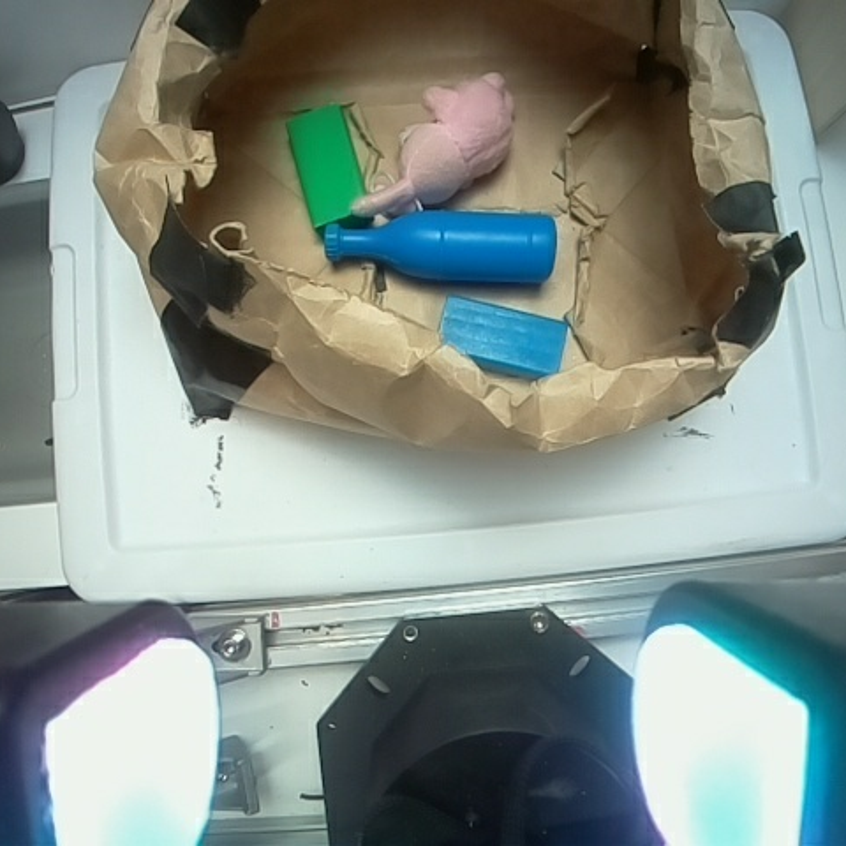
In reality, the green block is 3.2 cm wide.
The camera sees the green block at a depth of 29.8 cm.
